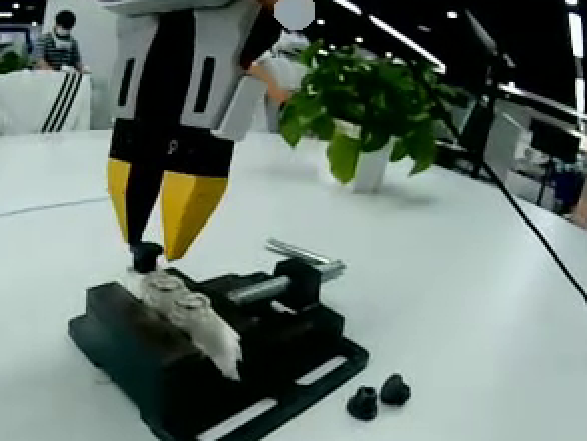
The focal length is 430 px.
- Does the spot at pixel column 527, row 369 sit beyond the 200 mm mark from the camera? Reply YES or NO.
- YES.
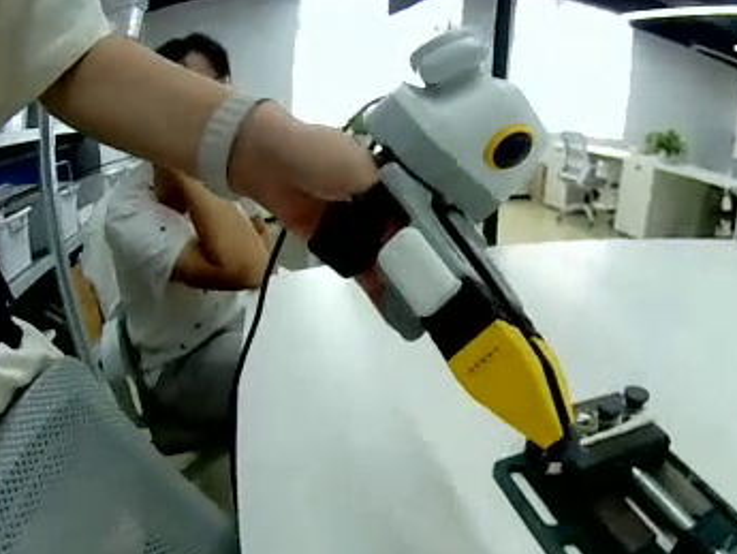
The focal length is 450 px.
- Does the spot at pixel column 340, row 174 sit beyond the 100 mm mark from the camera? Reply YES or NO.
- YES.
